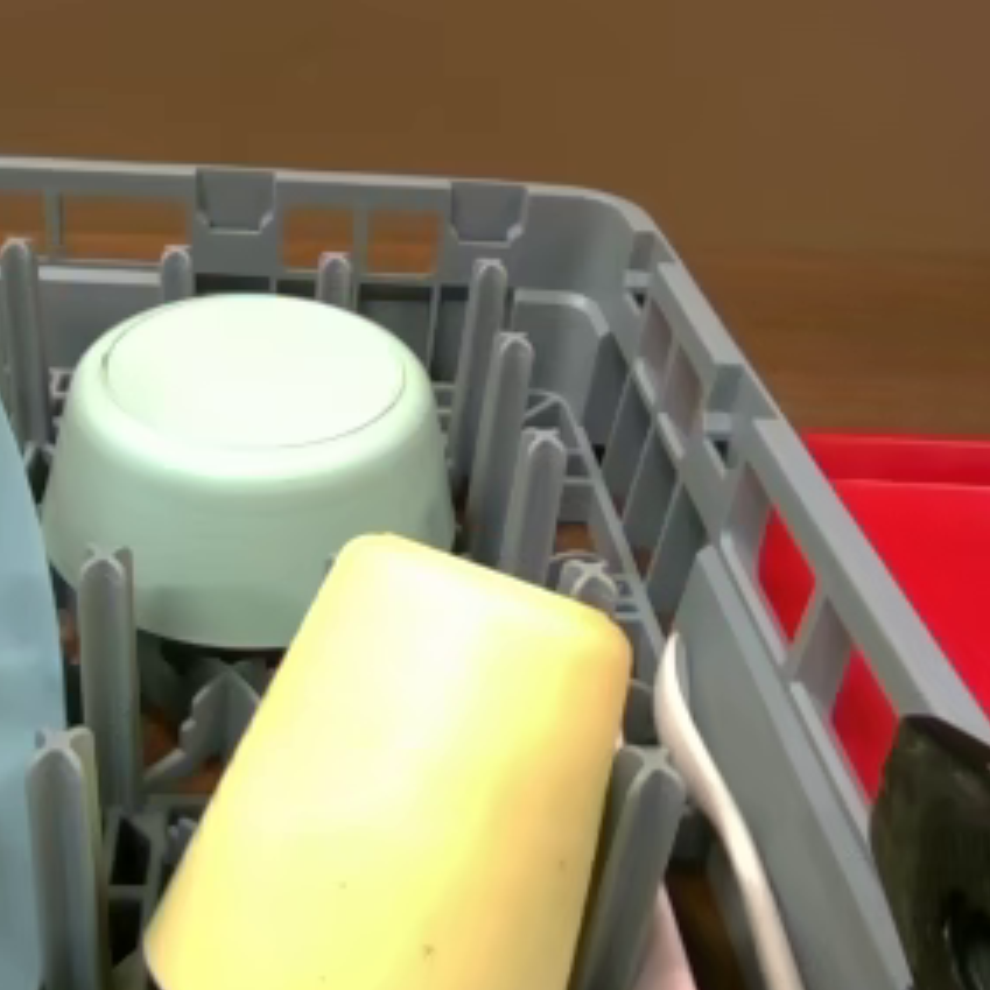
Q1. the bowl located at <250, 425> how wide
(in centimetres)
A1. It measures about 10.2 cm.

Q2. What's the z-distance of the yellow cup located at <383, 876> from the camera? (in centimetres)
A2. Close to 17.0 cm.

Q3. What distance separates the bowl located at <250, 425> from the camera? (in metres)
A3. I'd estimate 0.287 m.

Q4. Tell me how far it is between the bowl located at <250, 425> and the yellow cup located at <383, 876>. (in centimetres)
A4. Close to 13.6 cm.

